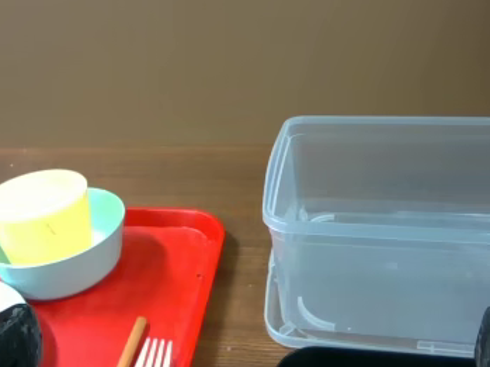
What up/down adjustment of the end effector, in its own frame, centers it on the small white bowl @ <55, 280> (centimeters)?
15.6cm down.
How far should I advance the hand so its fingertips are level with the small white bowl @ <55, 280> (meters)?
0.204m.
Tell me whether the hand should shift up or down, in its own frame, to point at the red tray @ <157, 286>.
Down.
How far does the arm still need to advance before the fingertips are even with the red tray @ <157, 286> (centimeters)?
23.0cm.
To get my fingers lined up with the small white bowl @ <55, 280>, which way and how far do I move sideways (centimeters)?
15.6cm to the left.
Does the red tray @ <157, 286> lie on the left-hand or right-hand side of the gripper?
Left.
